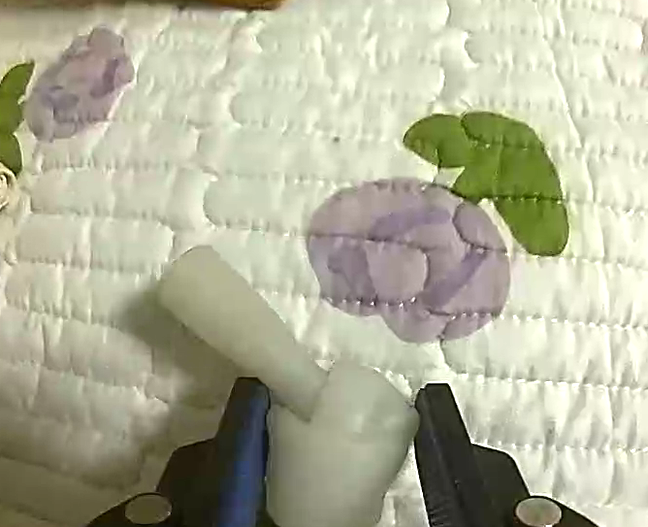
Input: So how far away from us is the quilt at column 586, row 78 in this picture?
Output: 15.4 centimeters
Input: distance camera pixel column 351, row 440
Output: 11.3 centimeters
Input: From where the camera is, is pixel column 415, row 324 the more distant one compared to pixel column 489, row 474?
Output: yes
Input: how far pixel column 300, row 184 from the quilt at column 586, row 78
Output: 8.7 centimeters
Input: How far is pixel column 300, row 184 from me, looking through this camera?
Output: 15.1 centimeters
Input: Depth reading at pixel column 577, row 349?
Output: 12.7 centimeters
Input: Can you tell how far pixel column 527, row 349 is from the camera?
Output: 12.9 centimeters
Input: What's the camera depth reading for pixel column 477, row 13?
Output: 16.8 centimeters
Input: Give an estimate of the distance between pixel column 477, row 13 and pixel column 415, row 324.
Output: 10.0 centimeters
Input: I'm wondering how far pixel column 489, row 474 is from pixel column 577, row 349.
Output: 5.5 centimeters
